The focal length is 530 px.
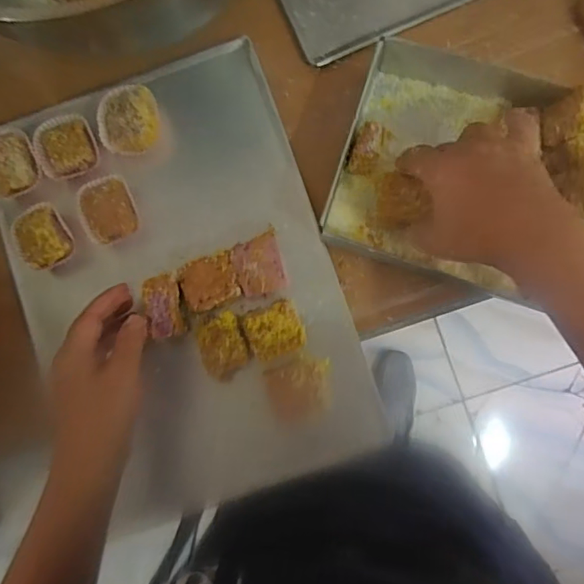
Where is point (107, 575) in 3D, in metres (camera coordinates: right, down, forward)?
(-0.142, 0.217, 0.408)

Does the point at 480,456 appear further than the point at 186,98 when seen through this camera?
Yes

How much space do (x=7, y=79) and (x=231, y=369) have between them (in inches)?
14.04

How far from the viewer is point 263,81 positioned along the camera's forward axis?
1.483ft

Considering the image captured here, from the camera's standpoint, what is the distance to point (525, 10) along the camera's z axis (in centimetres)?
45.0

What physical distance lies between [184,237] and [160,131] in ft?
0.313

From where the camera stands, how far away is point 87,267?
0.467 m

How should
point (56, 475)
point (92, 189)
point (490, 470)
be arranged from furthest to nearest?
point (490, 470)
point (92, 189)
point (56, 475)

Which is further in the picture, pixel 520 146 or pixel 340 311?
pixel 340 311

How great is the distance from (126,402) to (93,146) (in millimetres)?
218

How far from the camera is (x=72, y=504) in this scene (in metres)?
0.332

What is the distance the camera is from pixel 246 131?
1.491ft

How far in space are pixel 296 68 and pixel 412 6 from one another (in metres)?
0.111

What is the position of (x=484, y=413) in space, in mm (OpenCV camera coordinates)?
(443, 281, 1228)

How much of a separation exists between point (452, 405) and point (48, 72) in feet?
3.463

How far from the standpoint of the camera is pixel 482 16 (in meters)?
0.451

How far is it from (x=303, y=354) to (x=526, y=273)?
0.181m

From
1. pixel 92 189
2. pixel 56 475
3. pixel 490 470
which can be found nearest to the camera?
pixel 56 475

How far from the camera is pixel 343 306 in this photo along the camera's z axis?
430mm

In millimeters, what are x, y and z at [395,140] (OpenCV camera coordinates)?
(86, -125, 439)

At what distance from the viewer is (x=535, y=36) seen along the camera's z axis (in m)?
0.447

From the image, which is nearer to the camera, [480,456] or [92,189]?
[92,189]

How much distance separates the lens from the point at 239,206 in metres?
0.450
